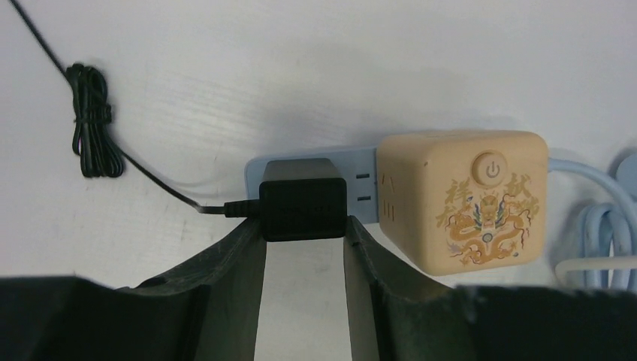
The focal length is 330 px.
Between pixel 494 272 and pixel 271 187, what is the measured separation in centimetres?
18.9

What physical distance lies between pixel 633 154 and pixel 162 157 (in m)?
0.312

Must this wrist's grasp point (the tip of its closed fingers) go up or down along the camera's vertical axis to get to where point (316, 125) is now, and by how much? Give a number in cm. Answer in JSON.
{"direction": "up", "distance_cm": 5.4}

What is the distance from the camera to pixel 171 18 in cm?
18.6

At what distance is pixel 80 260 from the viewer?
0.201 meters

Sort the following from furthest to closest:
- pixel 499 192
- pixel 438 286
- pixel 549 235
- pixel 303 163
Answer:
pixel 549 235
pixel 303 163
pixel 499 192
pixel 438 286

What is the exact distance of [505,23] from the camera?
0.681 feet

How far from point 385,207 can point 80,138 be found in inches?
7.07

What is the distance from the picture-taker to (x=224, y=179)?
0.666ft

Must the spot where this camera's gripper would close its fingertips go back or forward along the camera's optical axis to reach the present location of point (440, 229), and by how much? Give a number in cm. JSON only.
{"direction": "back", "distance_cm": 1.9}

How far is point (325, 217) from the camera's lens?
0.136 meters

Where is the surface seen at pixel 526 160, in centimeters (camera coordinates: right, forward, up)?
(8.5, 13.0, 1.0)

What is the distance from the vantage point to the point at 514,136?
0.130 m

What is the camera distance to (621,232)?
0.206 m

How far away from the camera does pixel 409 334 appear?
48mm

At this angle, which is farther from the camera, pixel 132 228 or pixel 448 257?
pixel 132 228

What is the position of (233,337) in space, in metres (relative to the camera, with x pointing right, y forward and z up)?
(-0.022, 0.087, -0.041)

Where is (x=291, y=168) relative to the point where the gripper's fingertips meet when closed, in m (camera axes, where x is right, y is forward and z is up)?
(-0.008, 0.018, 0.025)

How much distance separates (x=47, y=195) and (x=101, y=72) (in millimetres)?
81

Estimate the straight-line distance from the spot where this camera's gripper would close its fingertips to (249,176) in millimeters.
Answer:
68

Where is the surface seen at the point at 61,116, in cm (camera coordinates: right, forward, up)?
(-14.9, 18.7, 3.9)

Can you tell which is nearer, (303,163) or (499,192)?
(499,192)

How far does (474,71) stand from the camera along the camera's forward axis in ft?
0.689

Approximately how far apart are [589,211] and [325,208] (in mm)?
204

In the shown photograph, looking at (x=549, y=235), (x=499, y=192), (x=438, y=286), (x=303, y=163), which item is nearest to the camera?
(x=438, y=286)

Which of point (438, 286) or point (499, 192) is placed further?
point (499, 192)

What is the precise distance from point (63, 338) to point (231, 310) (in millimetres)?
54
